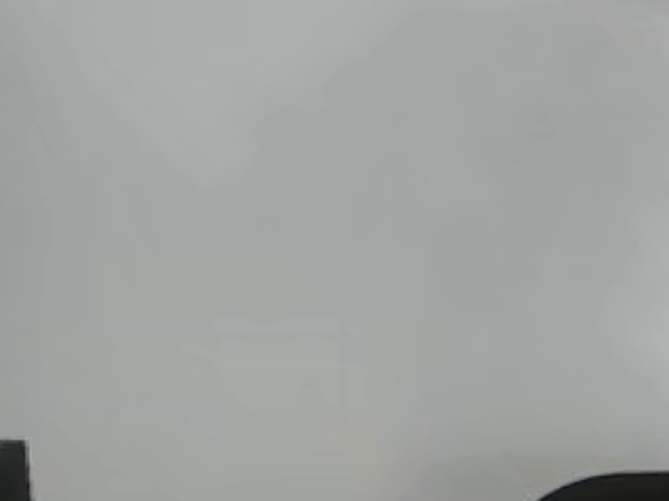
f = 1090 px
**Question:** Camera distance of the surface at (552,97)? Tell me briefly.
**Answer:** The surface at (552,97) lies at roughly 12.4 inches from the camera.

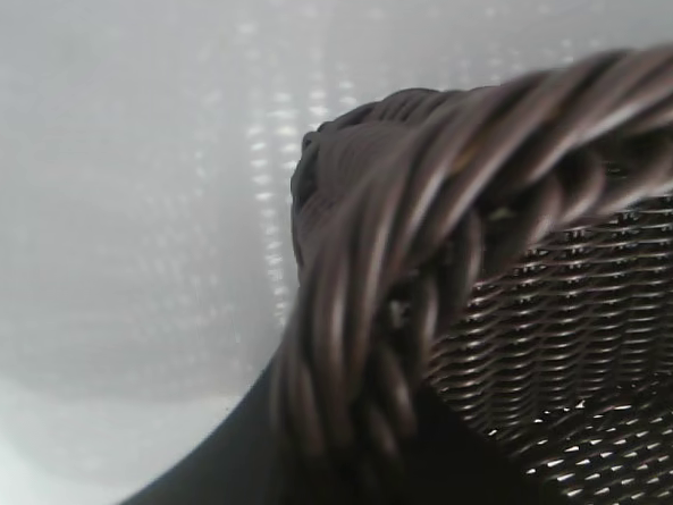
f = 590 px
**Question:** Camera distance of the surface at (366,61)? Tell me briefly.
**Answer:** The surface at (366,61) lies at roughly 8.1 inches from the camera.

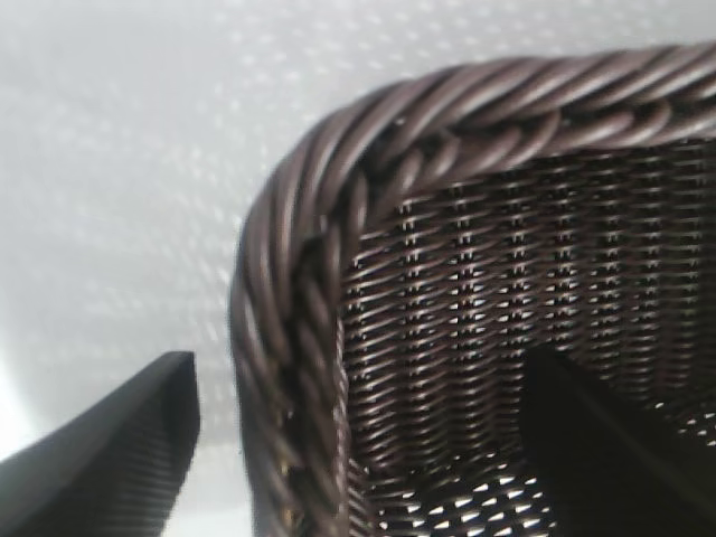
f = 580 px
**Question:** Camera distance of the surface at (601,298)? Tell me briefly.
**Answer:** The surface at (601,298) lies at roughly 9.6 inches from the camera.

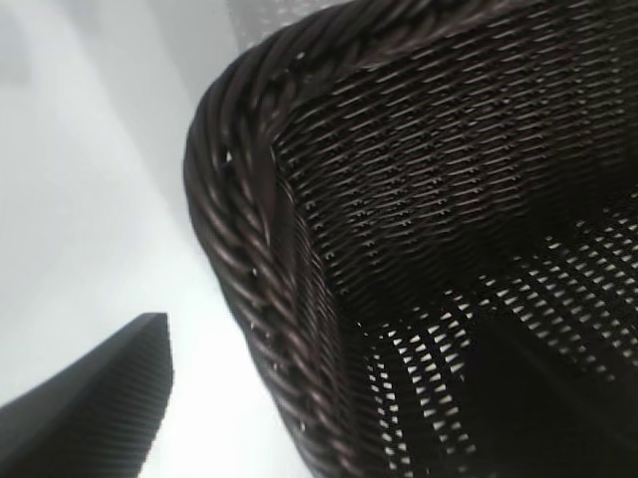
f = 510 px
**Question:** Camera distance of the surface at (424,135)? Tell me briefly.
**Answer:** The surface at (424,135) lies at roughly 10.5 inches from the camera.

